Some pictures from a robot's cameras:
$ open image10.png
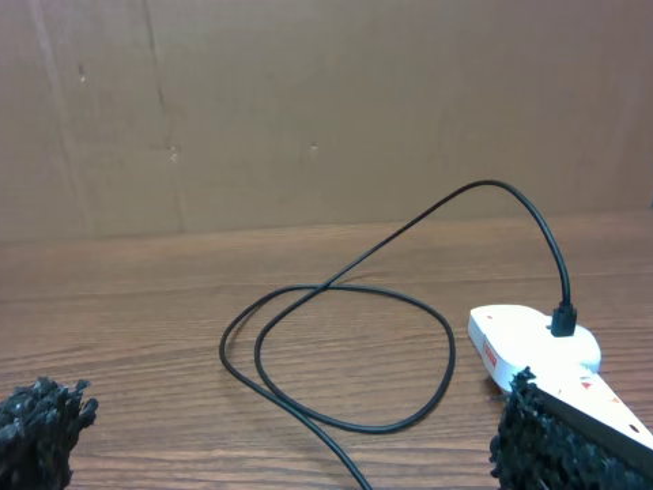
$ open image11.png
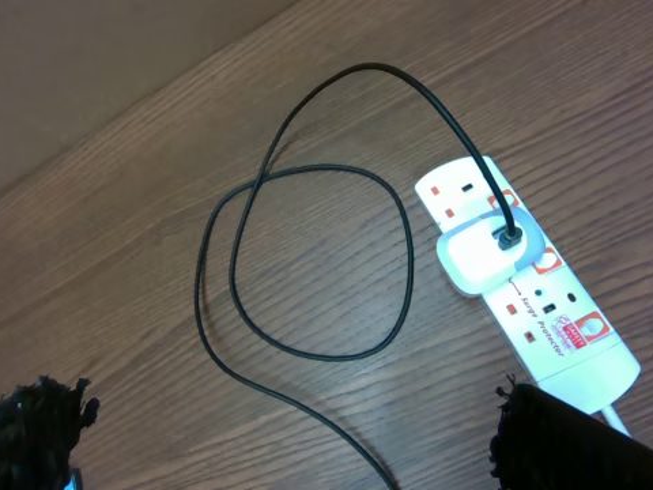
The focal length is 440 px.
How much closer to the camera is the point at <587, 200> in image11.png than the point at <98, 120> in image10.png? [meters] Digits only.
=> 0.20
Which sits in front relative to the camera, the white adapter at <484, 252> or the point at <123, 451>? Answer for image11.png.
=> white adapter at <484, 252>
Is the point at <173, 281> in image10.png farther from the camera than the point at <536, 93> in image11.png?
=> yes
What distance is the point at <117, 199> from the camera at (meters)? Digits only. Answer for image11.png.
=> 0.48
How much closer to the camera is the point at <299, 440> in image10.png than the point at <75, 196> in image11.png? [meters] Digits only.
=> 0.19
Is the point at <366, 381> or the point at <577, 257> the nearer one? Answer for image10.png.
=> point at <366, 381>
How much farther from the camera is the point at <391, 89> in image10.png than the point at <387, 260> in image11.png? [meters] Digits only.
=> 0.18
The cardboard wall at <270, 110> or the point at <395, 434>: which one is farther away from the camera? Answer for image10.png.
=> cardboard wall at <270, 110>
